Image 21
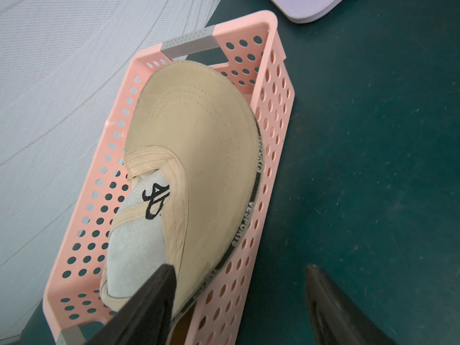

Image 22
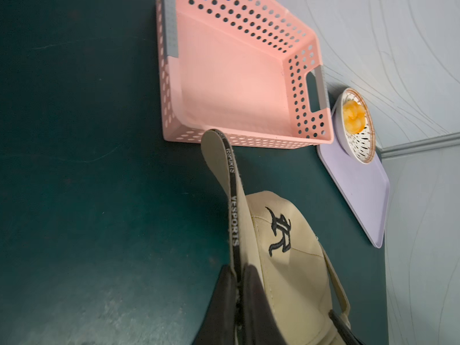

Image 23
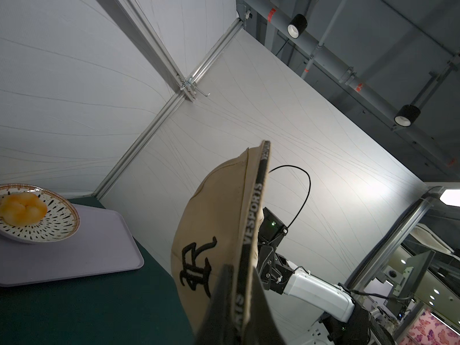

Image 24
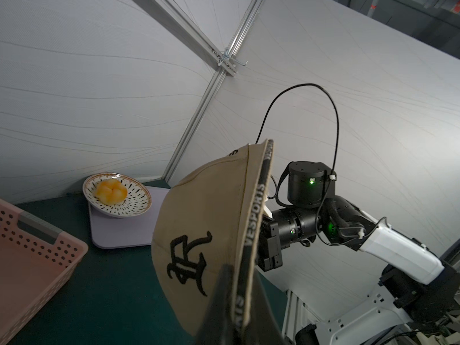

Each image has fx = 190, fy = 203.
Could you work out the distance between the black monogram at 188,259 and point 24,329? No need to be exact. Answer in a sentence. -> The real-world distance between the black monogram at 188,259 and point 24,329 is approximately 17 in.
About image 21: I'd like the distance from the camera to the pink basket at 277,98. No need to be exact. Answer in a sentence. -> From the lens, the pink basket at 277,98 is about 6 in away.
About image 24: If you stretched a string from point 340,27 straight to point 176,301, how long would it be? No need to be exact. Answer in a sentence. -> The real-world distance between point 340,27 and point 176,301 is approximately 34 in.
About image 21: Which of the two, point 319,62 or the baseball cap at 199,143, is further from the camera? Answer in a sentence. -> Checking point 319,62 against the baseball cap at 199,143, the farther from the camera turns out to be point 319,62.
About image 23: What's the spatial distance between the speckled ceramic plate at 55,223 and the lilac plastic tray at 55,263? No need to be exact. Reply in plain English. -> Straight-line distance, the speckled ceramic plate at 55,223 to the lilac plastic tray at 55,263: 5 in.
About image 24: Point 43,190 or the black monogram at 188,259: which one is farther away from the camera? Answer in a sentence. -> Measured from the camera, the farther of point 43,190 and the black monogram at 188,259 is point 43,190.
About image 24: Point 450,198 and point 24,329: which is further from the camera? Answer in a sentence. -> Between point 450,198 and point 24,329, the object deeper in the scene is point 450,198.
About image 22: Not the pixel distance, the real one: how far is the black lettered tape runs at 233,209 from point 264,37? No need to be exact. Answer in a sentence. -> The black lettered tape runs at 233,209 and point 264,37 sit about 14 in from each other.
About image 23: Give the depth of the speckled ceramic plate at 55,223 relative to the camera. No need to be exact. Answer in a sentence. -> The distance from the camera to the speckled ceramic plate at 55,223 is 22 in.
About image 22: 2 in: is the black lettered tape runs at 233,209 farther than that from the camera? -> yes
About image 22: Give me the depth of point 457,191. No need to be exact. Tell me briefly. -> The range from the camera to point 457,191 is 21 in.
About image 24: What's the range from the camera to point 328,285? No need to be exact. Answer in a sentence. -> From the look of it, point 328,285 is 28 in from the camera.
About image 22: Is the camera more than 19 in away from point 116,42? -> no
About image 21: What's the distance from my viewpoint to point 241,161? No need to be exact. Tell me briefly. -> Along the camera's viewing axis, point 241,161 is 4 in out.
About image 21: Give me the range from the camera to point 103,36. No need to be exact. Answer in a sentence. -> From the look of it, point 103,36 is 11 in from the camera.
